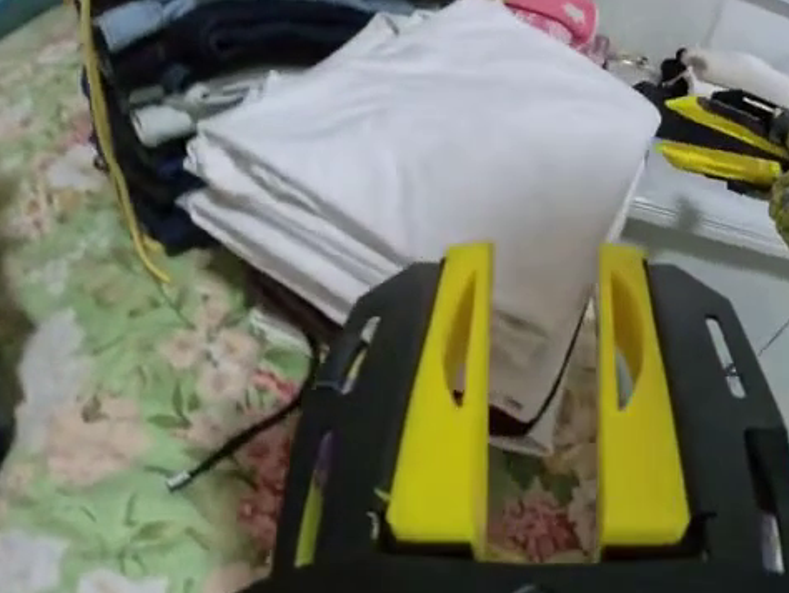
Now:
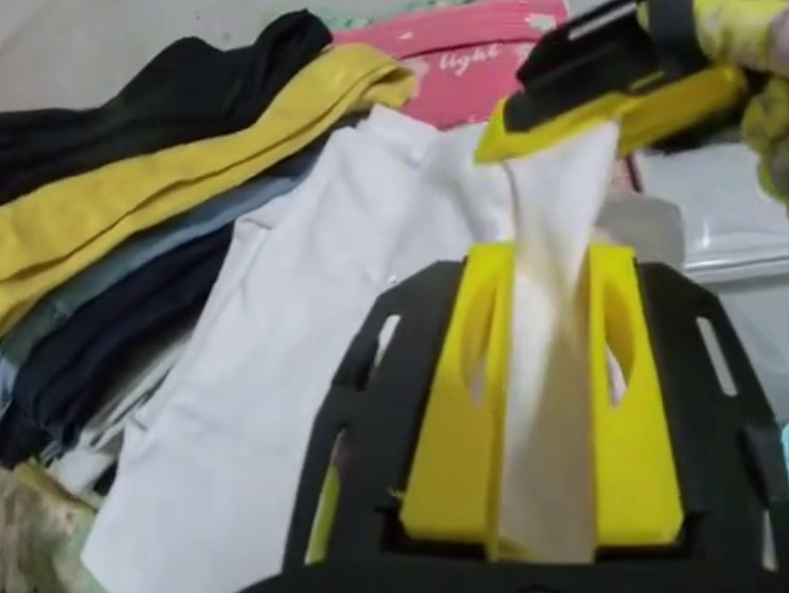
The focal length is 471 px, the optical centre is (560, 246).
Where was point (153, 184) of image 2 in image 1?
out of view
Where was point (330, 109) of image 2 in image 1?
out of view
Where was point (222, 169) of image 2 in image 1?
out of view
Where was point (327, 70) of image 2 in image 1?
out of view
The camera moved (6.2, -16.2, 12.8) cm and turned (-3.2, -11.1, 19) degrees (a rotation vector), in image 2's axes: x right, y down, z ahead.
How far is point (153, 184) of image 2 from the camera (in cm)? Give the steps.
Match in image 1: out of view, so can't triangulate
Depth by eye ~ 21.1 cm
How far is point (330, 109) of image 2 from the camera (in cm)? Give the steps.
Match in image 1: out of view, so can't triangulate
Depth by eye ~ 30.1 cm
